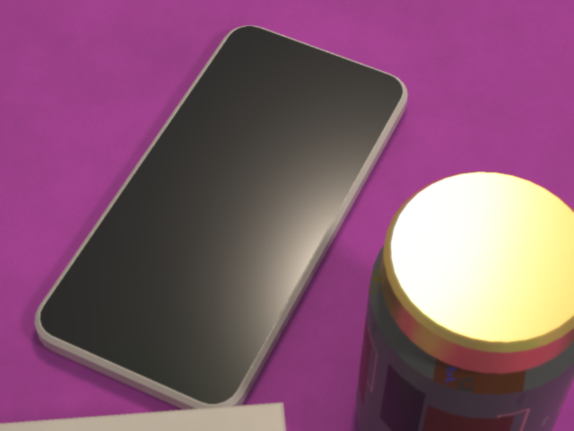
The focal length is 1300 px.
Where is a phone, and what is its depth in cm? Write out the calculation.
Pixel: (223, 221)
Opposite edges: (136, 165), (318, 265)
Apparent size = √((318 − 136)² + (265 − 165)²) = 208 px
Physical size ≈ 7.6 cm
Depth = focal length × physical size ÷ apparent size = 1300 × 7.6 ÷ 208 = 47.5 cm
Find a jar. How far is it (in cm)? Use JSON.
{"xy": [471, 310], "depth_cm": 33.2}
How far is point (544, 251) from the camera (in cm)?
34.2
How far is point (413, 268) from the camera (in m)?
0.339
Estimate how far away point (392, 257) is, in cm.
34.1
